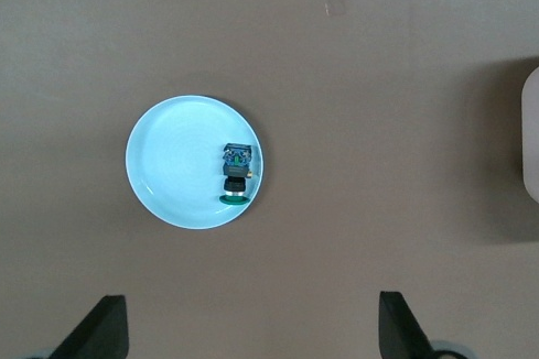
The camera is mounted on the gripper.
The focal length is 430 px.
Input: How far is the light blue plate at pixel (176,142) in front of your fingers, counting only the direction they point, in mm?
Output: About 415 millimetres along the axis.
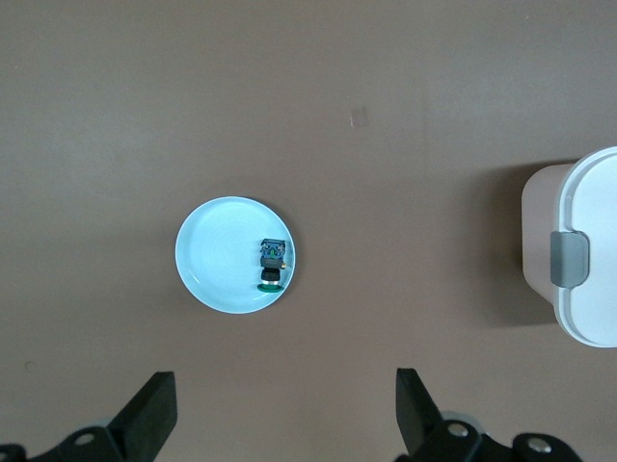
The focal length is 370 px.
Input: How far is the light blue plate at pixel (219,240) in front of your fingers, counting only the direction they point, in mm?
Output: About 416 millimetres along the axis.
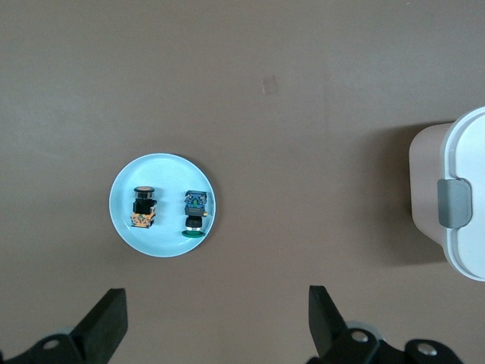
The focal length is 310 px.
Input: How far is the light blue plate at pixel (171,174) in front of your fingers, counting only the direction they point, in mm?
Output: About 379 millimetres along the axis.
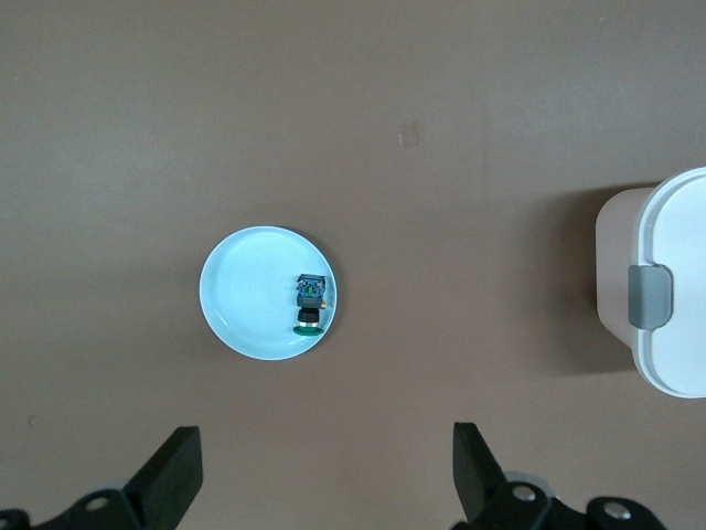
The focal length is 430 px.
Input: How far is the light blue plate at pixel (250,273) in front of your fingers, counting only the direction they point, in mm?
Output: About 415 millimetres along the axis.
